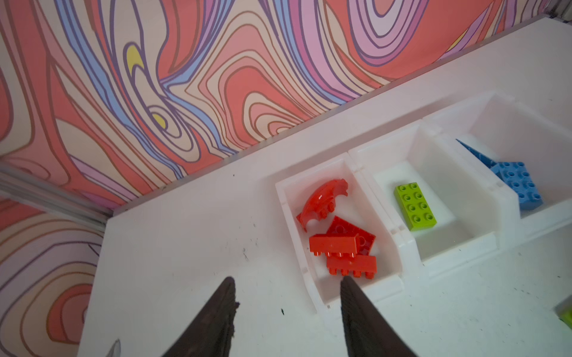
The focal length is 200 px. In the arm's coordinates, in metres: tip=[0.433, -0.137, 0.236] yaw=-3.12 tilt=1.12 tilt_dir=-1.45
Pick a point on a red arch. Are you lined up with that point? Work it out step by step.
Red arch: pixel (322, 201)
Going straight down, the gripper lands at: (319, 317)
Error right in the picture ≈ 0.021 m
Error up in the picture ≈ 0.137 m
Picture right, in the arm's axes = (cos(yaw), sin(yaw)) = (cos(-3.12), sin(-3.12)) = (-1.000, -0.022)
Picture up, in the arm's axes = (-sin(yaw), cos(yaw)) = (0.022, -1.000)
Move = error right · picture right + error up · picture up = 0.021 · (-1.000, -0.022) + 0.137 · (0.022, -1.000) = (-0.018, -0.137) m
New position = tip + move = (0.433, -0.137) + (-0.018, -0.137) = (0.415, -0.274) m
Length of the move = √((-0.018)² + (-0.137)²) = 0.138 m
Lined up (within 0.02 m)? 0.138 ≥ 0.02, so no
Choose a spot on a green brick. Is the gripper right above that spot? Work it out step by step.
Green brick: pixel (415, 207)
Going straight down, the gripper lands at: (319, 317)
Error right in the picture ≈ 0.152 m
Error up in the picture ≈ 0.122 m
Picture right, in the arm's axes = (cos(yaw), sin(yaw)) = (cos(-3.12), sin(-3.12)) = (-1.000, -0.022)
Picture up, in the arm's axes = (-sin(yaw), cos(yaw)) = (0.022, -1.000)
Move = error right · picture right + error up · picture up = 0.152 · (-1.000, -0.022) + 0.122 · (0.022, -1.000) = (-0.149, -0.125) m
New position = tip + move = (0.433, -0.137) + (-0.149, -0.125) = (0.284, -0.262) m
Length of the move = √((-0.149)² + (-0.125)²) = 0.194 m
Lined up (within 0.02 m)? 0.194 ≥ 0.02, so no
